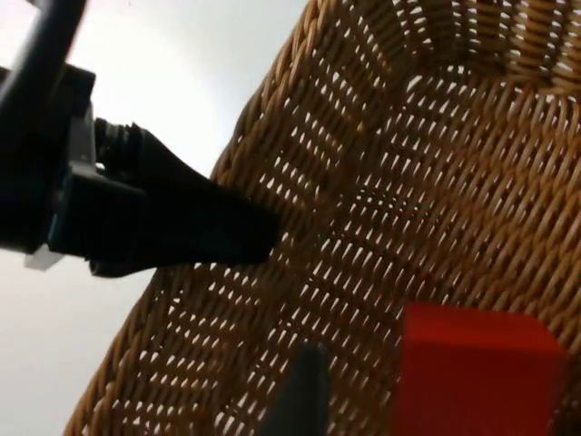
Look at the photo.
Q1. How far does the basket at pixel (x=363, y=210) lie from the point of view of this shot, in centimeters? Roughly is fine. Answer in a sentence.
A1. From where the picture was taken, the basket at pixel (x=363, y=210) is about 29 centimeters away.

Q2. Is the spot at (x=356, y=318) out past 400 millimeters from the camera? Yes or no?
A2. no

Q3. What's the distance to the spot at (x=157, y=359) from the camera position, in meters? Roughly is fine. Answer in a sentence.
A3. The distance from the camera to the spot at (x=157, y=359) is 0.24 meters.

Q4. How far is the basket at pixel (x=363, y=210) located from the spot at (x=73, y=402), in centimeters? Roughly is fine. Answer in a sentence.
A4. A string stretched from the basket at pixel (x=363, y=210) to the spot at (x=73, y=402) would measure 27 centimeters.

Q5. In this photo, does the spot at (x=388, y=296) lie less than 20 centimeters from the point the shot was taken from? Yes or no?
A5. no

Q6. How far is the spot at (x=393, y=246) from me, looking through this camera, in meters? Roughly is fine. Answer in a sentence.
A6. Along the camera's viewing axis, the spot at (x=393, y=246) is 0.29 meters out.

